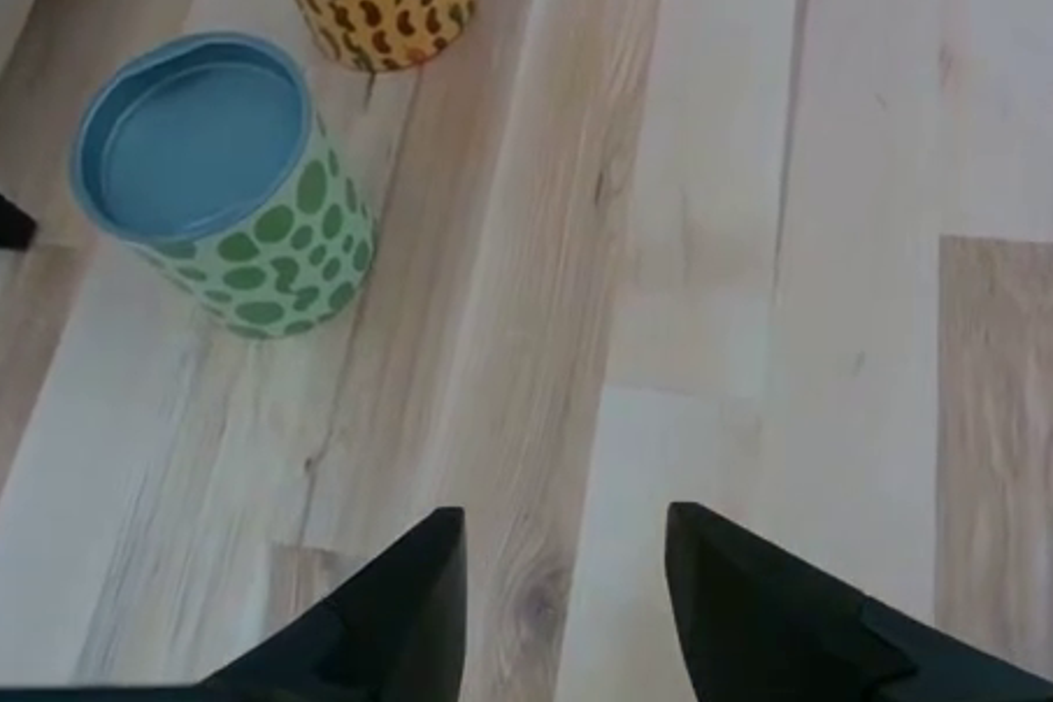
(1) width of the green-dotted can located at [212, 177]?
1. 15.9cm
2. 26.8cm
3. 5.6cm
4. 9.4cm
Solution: 3
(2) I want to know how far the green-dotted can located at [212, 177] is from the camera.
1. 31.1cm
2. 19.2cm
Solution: 2
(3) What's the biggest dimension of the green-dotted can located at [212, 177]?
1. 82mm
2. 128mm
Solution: 1
